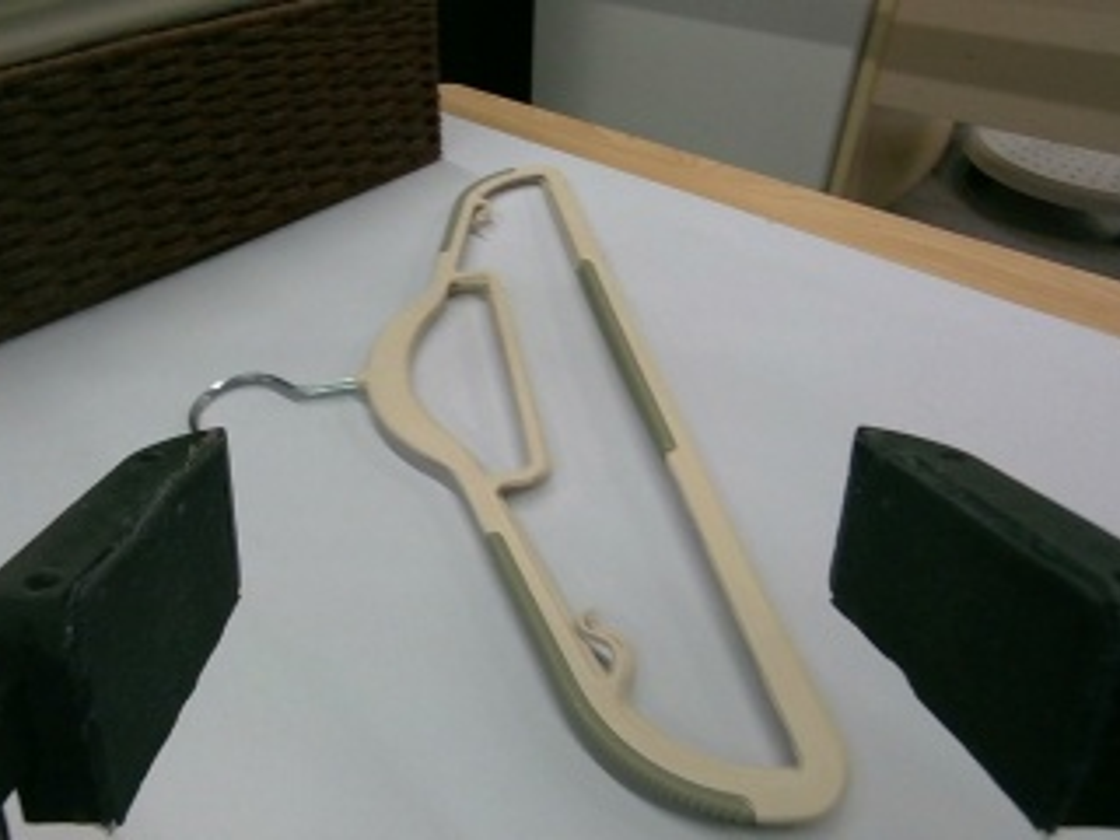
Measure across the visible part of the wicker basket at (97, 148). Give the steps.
True size ≈ 12.1 cm
Endpoints: (67, 52), (140, 283)
Size in the image = √((140 - 67)² + (283 - 52)²) = 242 px
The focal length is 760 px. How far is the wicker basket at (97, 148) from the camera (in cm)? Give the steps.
Distance from the camera = focal length × true size / size in the image = 760 × 12.1 / 242 = 38.0 cm
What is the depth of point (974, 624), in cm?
7.7
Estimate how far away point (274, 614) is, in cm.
26.6
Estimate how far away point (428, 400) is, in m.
0.350
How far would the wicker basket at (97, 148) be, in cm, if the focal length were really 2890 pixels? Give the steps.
Distance from the camera = focal length × true size / size in the image = 2890 × 12.1 / 242 = 144.5 cm
